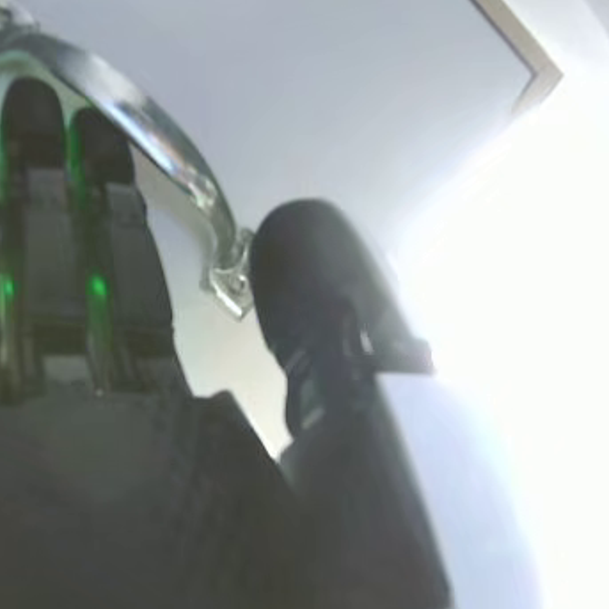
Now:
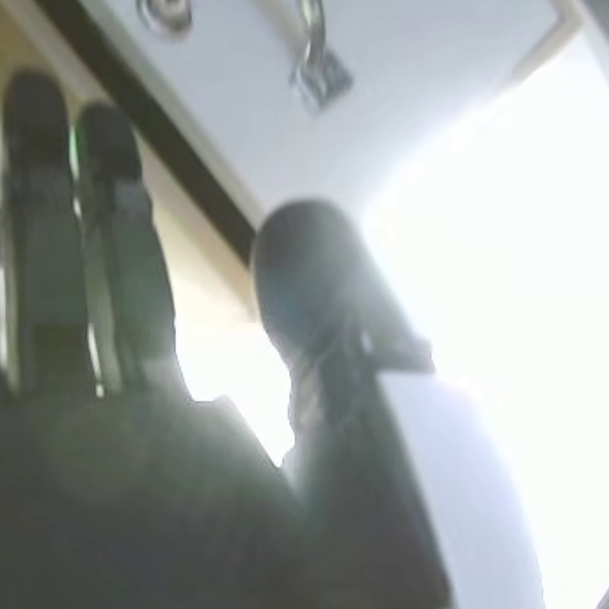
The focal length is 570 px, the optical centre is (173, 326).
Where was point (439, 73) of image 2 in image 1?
[389, 200]
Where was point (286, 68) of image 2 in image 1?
[197, 268]
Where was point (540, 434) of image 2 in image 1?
[569, 470]
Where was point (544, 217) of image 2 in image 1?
[556, 232]
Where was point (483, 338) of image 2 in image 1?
[497, 380]
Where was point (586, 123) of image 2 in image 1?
[598, 110]
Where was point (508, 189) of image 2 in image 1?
[512, 208]
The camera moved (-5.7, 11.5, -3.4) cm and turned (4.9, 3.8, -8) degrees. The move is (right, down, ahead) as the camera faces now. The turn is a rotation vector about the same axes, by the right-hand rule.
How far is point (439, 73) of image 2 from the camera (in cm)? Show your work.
Same point in image 1: (389, 200)
Lens distortion: too large to triangulate
Depth by eye ~ 29.9 cm
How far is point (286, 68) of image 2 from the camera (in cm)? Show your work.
Same point in image 1: (197, 268)
Lens distortion: small
Without the rotation = (197, 268) rotated by (-4.9, -3.8, 8) degrees = (164, 318)
Disparity in y = 318 - 68 = 250 px
Pixels from centre = 318 - 326 = -8 px
Depth = (focal length * move down - pixels from centre * move ahead) / disparity = (570 * 11.5 - (-8) * (-3.4)) / 250 = (6555 - 27.2) / 250 = 6527.8 / 250 = 26.1 cm
